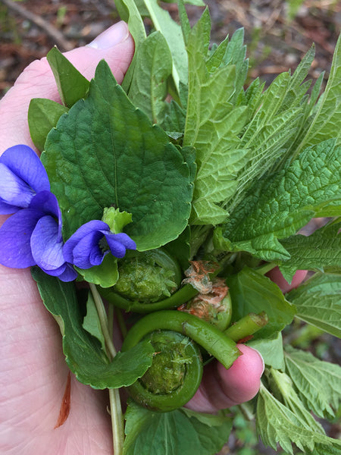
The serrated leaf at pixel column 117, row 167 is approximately 5 cm in width.
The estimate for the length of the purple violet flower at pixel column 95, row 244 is 2 cm.
